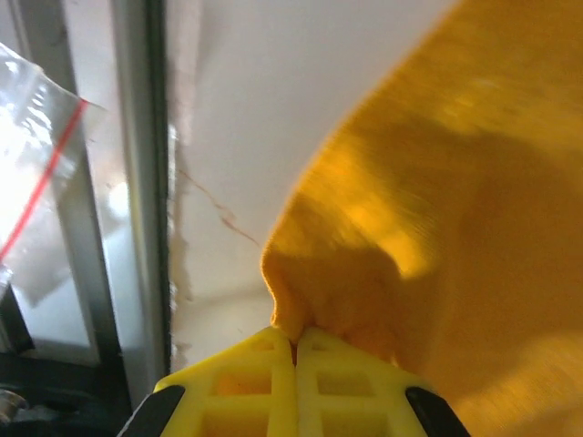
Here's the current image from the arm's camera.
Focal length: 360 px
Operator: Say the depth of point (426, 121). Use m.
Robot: 0.065 m
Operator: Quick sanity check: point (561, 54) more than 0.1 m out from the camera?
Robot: no
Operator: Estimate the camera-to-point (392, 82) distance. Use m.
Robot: 0.063 m
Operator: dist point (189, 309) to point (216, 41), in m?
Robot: 0.071 m
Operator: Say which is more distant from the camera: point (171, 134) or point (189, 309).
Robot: point (189, 309)
